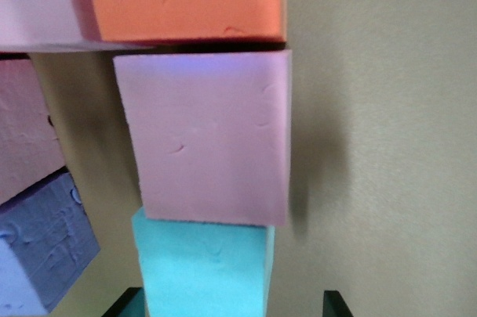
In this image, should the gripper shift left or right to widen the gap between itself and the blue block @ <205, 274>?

right

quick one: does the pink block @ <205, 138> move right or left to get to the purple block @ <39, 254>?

left

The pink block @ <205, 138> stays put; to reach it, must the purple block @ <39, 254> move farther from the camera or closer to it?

closer

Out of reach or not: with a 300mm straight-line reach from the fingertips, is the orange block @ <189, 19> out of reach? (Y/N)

N

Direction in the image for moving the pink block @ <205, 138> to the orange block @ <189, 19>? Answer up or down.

up

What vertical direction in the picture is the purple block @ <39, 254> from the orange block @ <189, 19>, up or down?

down

